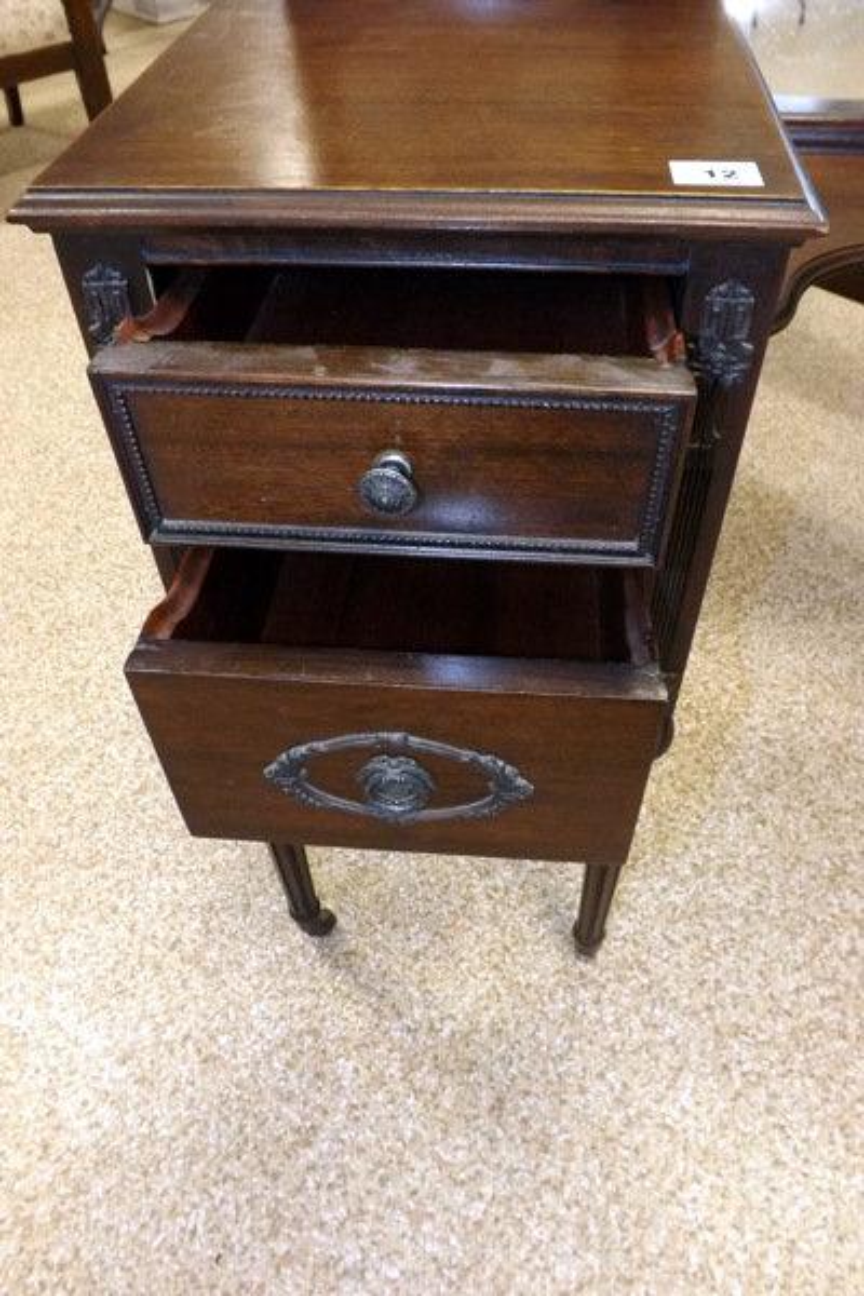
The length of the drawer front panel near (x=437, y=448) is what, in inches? About 10.8 inches.
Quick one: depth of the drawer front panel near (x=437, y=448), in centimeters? About 62.2 centimeters.
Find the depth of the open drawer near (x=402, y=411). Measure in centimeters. About 60.4 centimeters.
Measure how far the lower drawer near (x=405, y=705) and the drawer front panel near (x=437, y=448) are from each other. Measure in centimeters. About 12.6 centimeters.
